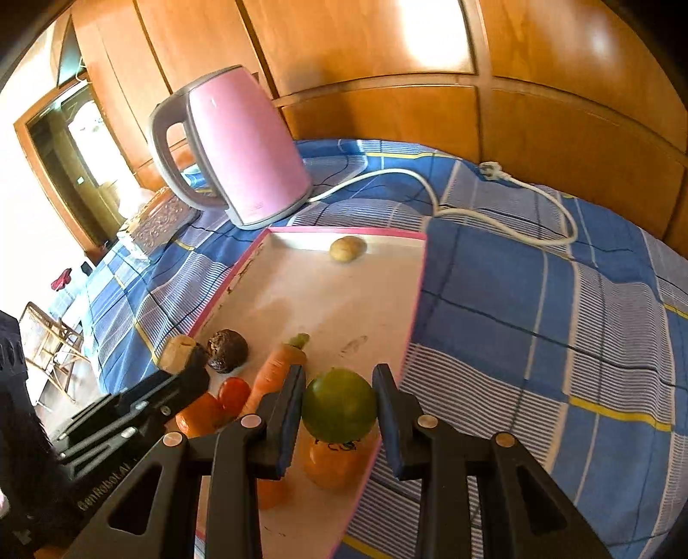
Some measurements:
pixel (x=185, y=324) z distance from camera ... 0.28 meters.
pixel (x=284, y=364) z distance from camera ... 0.18 meters.
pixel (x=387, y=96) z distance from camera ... 0.32 meters.
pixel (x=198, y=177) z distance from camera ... 0.68 meters.
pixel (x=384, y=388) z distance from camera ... 0.10 meters.
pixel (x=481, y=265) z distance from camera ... 0.22 meters.
